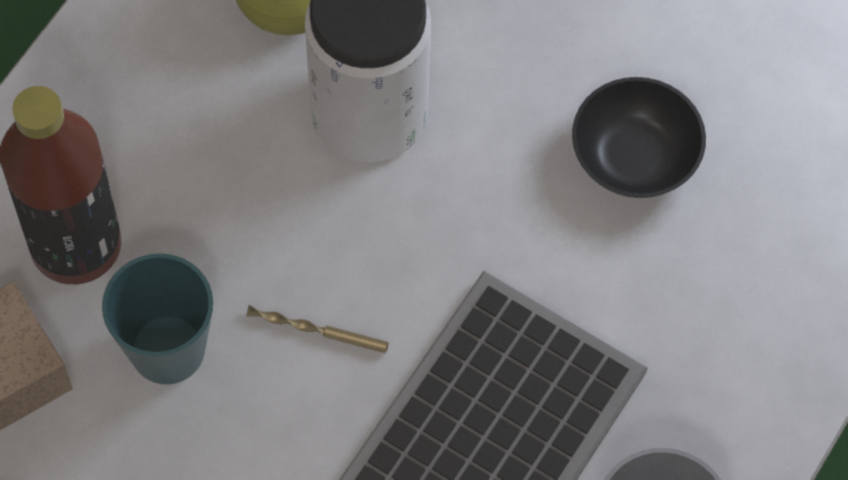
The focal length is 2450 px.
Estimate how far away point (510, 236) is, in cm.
169.1
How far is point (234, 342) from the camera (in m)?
1.656
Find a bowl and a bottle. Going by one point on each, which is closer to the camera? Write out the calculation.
Bowl: at (639, 137), depth ≈ 171.9 cm
Bottle: at (60, 189), depth ≈ 154.0 cm
Comparison: 154.0 < 171.9
Closer to the camera: bottle
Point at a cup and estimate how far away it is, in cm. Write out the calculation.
Pixel: (160, 315)
Opposite edges: (127, 263), (200, 364)
Size in the image = √((200 − 127)² + (364 − 263)²) = 125 px
Physical size ≈ 8.5 cm
Depth = focal length × physical size / size in the image = 2450 × 8.5 / 125 = 166.6 cm
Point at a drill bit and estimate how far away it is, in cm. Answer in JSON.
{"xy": [323, 330], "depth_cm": 165.3}
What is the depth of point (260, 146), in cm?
171.6
